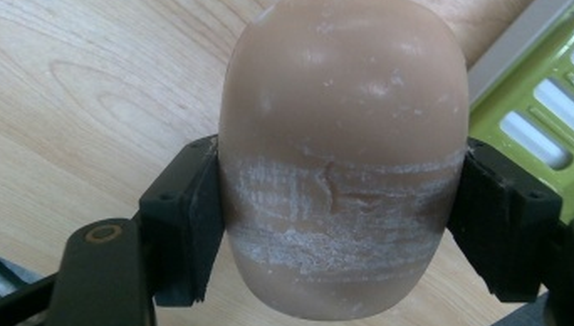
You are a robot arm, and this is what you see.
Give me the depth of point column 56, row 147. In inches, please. About 7.0 inches
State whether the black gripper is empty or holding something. Holding something
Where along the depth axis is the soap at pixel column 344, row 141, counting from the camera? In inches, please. About 2.8 inches
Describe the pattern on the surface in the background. It has a pale wood-grain pattern with curved lines.
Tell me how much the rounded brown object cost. Can't tell from the photo
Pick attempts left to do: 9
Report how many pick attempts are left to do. 9 pick attempts
